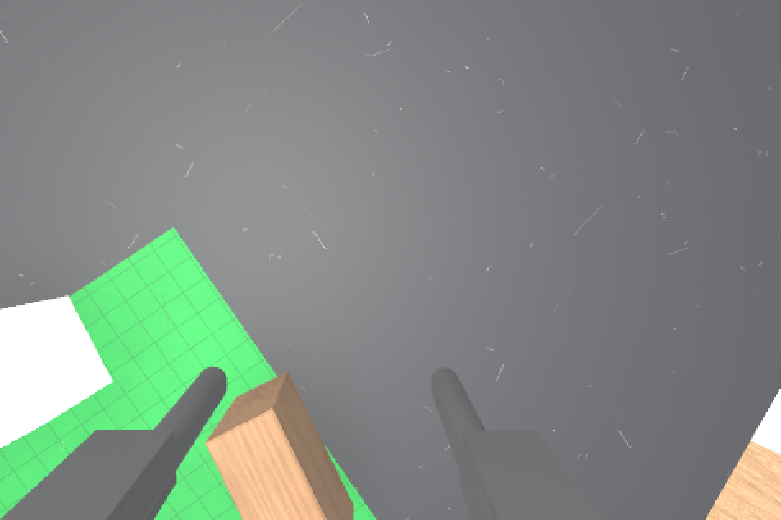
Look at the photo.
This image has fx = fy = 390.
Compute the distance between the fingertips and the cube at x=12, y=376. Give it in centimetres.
12.6 centimeters in a straight line.
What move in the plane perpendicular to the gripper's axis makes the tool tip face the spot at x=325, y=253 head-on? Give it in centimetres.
Roughly 0.7 centimeters left and 3.5 centimeters up.
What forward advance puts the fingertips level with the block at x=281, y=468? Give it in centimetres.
That'd be 1.3 centimeters.
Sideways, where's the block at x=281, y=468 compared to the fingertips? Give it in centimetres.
Looks like 2.1 centimeters left.
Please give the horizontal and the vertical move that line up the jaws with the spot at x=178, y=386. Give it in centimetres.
Just 8.4 centimeters left and 3.3 centimeters down.
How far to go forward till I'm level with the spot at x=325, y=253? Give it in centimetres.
7.3 centimeters forward.
